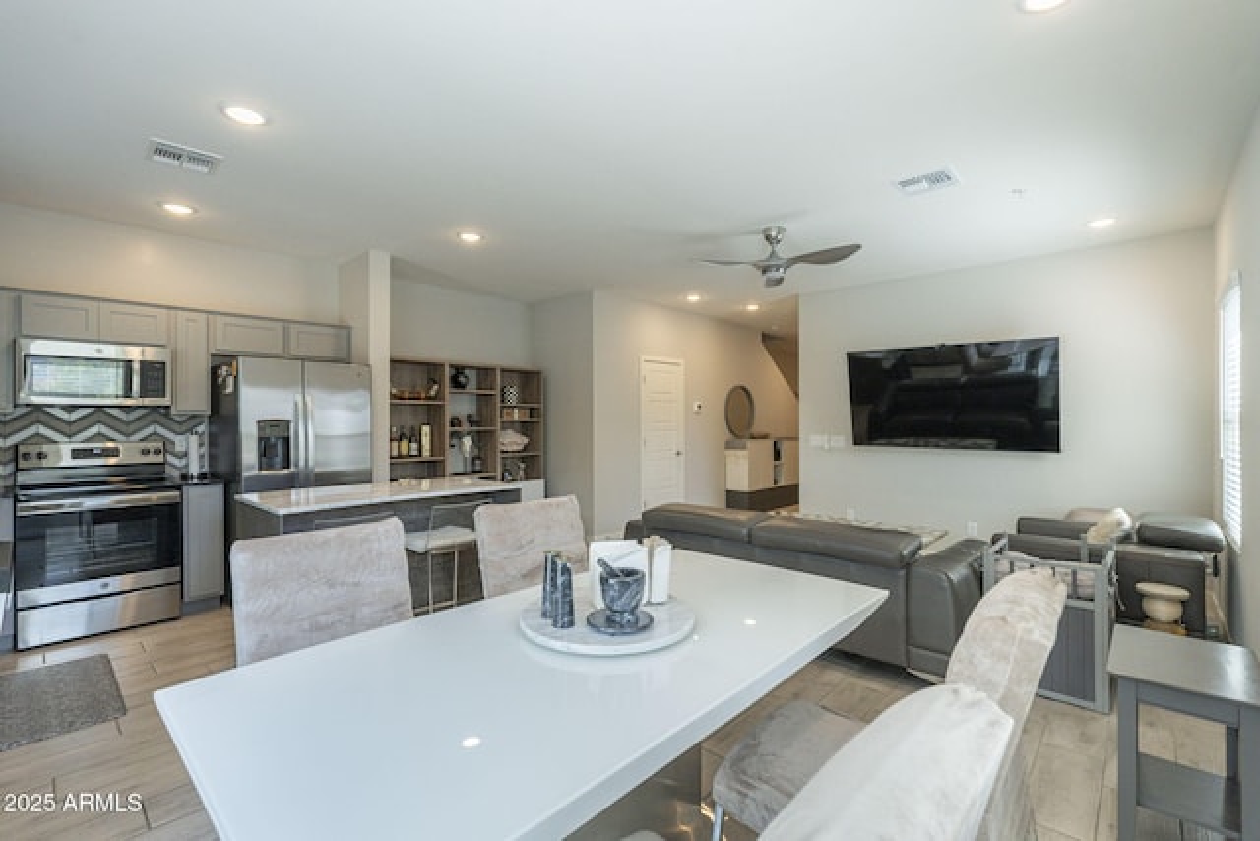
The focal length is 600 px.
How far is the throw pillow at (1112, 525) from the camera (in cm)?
341.4
